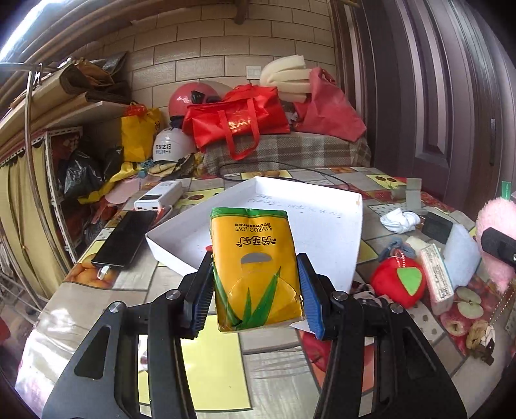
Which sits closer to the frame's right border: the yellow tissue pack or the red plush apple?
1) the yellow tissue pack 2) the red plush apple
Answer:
2)
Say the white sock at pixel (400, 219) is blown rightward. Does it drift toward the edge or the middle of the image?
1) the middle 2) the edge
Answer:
2)
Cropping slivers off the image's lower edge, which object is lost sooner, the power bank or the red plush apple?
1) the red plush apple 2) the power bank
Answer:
1)
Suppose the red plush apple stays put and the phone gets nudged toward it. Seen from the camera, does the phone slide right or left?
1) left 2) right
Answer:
2)
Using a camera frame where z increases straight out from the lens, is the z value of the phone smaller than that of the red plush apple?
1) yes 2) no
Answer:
2)
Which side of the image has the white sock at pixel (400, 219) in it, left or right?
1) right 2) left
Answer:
1)
